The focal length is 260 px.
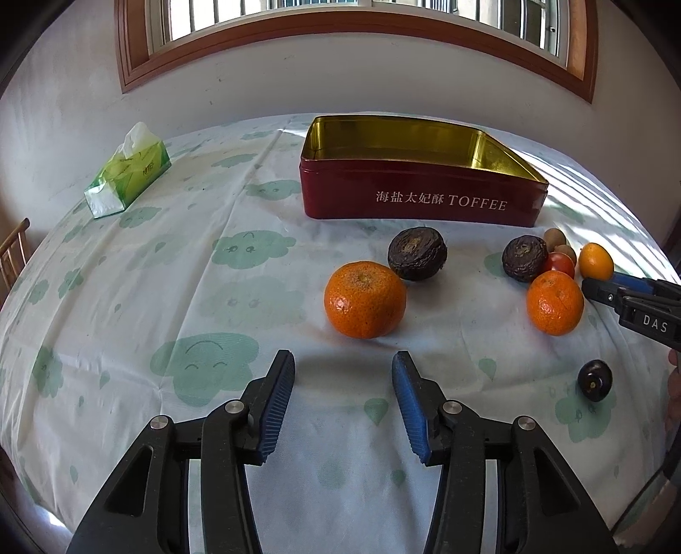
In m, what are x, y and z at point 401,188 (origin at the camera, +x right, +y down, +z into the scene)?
(0.046, -0.077, 0.188)

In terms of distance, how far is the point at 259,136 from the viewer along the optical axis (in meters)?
0.394

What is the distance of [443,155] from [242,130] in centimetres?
39.3

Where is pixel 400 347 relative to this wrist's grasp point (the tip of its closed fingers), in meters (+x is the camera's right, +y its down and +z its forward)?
(0.031, -0.004, 0.003)

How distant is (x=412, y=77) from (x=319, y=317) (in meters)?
0.692

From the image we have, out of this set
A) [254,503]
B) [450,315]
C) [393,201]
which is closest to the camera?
[254,503]

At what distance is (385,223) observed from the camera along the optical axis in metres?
0.205

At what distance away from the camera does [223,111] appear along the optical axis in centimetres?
56.5

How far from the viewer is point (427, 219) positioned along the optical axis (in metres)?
0.210

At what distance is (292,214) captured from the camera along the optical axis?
0.216 metres

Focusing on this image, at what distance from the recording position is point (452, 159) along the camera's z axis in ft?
1.013

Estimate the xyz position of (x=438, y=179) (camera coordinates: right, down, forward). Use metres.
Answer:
(0.073, -0.083, 0.178)

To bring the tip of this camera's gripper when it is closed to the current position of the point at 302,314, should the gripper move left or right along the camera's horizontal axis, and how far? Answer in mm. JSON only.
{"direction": "left", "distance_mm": 23}

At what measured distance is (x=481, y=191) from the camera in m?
0.185

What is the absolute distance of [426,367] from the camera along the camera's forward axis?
12.5 cm

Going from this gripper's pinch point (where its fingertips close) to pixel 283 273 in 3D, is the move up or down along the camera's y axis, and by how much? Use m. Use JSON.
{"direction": "up", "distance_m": 0.044}

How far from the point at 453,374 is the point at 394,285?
5.6 centimetres

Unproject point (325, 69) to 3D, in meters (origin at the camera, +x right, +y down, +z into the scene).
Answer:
(-0.043, -0.557, 0.497)

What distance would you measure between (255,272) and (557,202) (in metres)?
0.385

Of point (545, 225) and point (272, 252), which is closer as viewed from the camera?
point (272, 252)

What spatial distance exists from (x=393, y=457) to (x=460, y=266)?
13.2cm

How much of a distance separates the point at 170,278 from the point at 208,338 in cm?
7.3

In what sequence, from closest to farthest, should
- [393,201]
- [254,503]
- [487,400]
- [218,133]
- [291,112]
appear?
[254,503]
[487,400]
[393,201]
[218,133]
[291,112]

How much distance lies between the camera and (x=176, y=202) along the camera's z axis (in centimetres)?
25.0

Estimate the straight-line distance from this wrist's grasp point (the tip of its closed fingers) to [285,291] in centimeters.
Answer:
5.6

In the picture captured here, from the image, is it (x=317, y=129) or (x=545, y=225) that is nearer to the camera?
(x=545, y=225)
